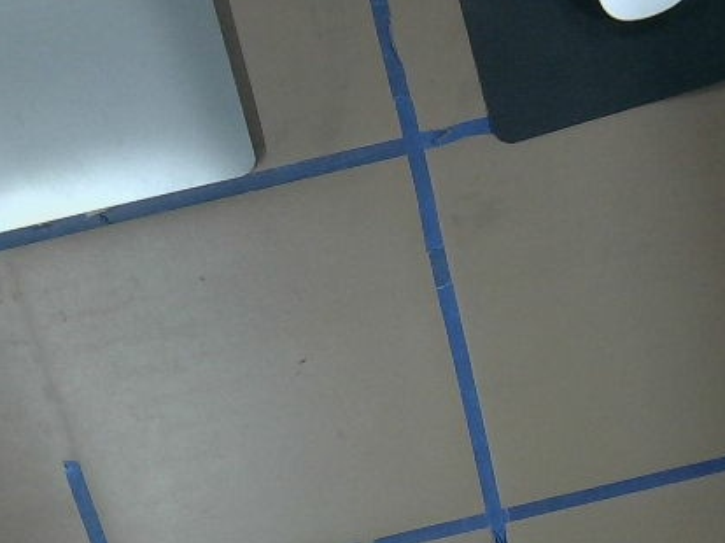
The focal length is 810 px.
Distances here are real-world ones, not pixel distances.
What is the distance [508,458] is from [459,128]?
0.20 meters

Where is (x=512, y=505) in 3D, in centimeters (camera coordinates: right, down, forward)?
(9.5, 14.8, 50.3)

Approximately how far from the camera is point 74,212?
1.520ft

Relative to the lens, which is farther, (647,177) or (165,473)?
(165,473)

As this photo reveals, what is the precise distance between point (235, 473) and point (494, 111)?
26.5cm

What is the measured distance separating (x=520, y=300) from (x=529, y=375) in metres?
0.05

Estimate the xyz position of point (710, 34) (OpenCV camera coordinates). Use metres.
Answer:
(0.193, -0.132, 0.447)

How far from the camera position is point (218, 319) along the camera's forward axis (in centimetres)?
48.0

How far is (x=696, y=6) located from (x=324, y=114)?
21.3cm

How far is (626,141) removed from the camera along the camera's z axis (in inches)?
18.11

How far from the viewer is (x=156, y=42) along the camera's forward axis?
0.45 metres

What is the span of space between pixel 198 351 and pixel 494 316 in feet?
0.58

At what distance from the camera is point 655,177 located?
46.4 centimetres

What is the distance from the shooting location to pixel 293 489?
0.50 m

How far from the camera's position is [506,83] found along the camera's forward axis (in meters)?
0.45

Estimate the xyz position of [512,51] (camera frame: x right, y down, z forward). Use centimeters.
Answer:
(8.2, -12.1, 45.1)

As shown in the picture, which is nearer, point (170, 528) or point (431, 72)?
point (431, 72)

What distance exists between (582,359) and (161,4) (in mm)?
309

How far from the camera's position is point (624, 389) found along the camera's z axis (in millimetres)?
488

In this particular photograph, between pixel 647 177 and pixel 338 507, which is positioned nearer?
pixel 647 177

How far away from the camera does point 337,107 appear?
18.00 inches
